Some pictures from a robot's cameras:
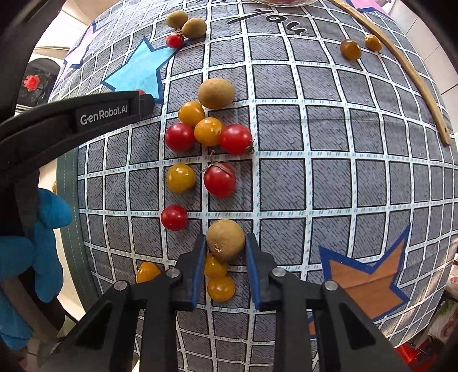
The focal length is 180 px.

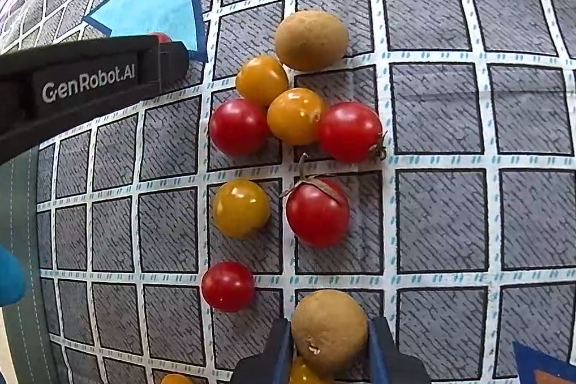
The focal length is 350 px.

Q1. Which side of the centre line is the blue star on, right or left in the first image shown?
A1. Left.

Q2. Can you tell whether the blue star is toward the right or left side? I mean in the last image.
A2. Left.

